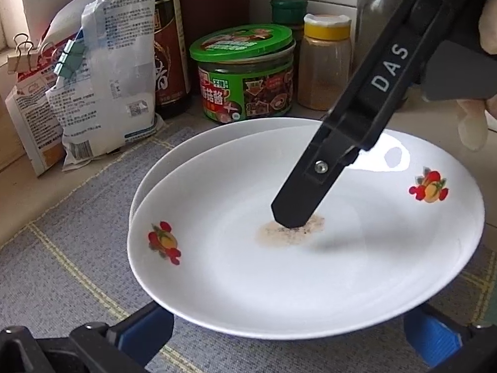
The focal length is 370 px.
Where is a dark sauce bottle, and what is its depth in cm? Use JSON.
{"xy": [154, 4], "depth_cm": 28.4}
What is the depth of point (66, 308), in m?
0.201
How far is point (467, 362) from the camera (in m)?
0.074
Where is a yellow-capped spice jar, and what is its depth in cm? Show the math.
Location: (325, 63)
Edge pixels: (299, 60), (350, 64)
Apparent size = √((350 - 299)² + (64 - 60)²) = 51 px
Actual size ≈ 5.2 cm
Distance = focal length · actual size / apparent size = 370 · 5.2 / 51 = 37.7 cm
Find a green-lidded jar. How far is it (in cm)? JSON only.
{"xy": [244, 73], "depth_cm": 31.6}
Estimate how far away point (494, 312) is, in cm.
20.1
